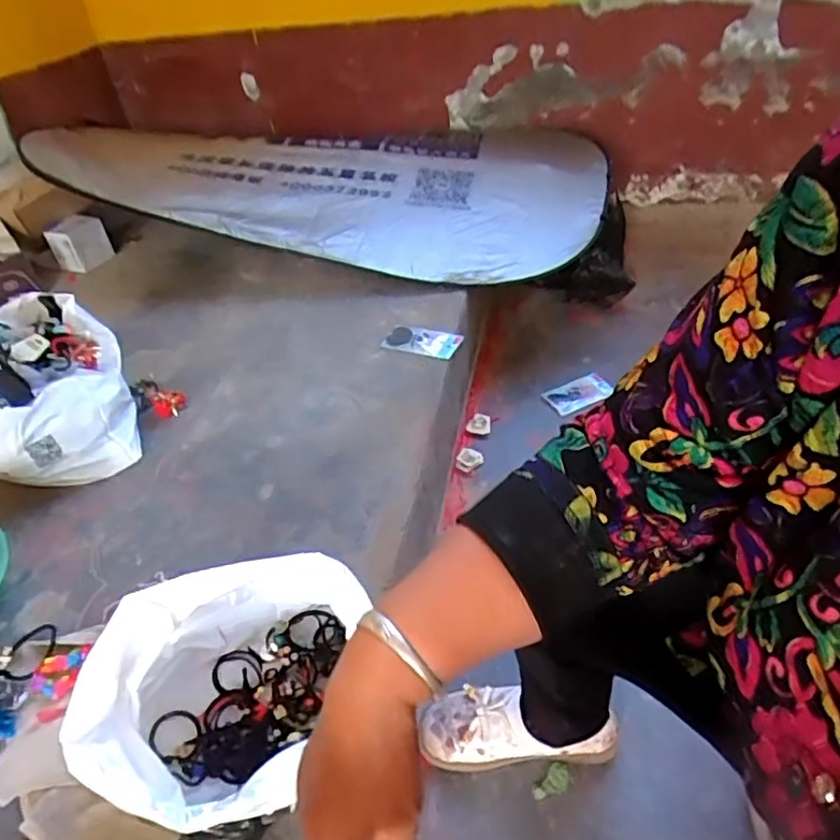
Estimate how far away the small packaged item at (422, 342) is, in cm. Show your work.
Edges: (387, 335), (458, 349)
Actual span ≈ 13.1 cm
Span in the image = √((458 − 387)² + (349 − 335)²) = 72 px
Focal length ≈ 620 px
Depth = focal length × actual span ÷ span in the image = 620 × 13.1 ÷ 72 = 112.8 cm
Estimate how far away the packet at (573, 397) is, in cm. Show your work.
Edges: (550, 407), (609, 383)
Actual span ≈ 13.1 cm
Span in the image = √((609 − 550)² + (407 − 383)²) = 64 px
Depth = focal length × actual span ÷ span in the image = 620 × 13.1 ÷ 64 = 126.9 cm
